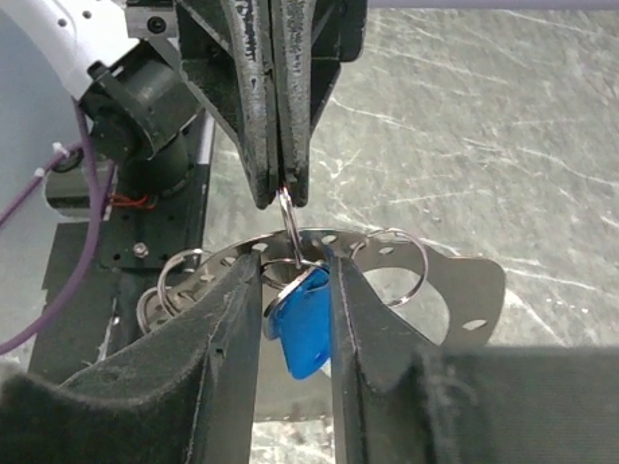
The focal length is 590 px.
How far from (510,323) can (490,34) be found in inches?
14.52

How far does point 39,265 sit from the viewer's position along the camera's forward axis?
0.499m

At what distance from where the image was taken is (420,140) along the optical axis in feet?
1.912

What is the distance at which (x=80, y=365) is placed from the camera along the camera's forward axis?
0.452 m

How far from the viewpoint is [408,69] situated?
2.096ft

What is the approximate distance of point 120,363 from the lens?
84 mm

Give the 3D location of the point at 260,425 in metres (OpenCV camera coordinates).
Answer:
(-0.036, 0.141, 0.434)

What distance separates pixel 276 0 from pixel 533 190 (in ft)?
1.551

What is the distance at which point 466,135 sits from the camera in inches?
23.08

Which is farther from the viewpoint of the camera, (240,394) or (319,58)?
(319,58)

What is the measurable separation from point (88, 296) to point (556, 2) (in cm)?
65.6

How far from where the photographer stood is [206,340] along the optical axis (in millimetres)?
92

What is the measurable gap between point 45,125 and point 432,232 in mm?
395

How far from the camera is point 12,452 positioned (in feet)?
0.132

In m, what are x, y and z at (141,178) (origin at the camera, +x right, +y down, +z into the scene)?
(-0.143, -0.046, 0.499)

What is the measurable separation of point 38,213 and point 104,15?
202 mm

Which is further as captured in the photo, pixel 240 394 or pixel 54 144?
pixel 54 144

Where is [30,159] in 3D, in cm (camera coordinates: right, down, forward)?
(-26.8, -7.0, 56.1)

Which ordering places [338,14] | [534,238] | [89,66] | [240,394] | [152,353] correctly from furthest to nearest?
[534,238], [89,66], [338,14], [240,394], [152,353]

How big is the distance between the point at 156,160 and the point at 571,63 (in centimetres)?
47.4

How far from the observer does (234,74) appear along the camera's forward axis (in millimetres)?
170

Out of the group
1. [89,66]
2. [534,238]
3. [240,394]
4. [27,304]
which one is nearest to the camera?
[240,394]

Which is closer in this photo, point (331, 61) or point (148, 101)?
point (331, 61)
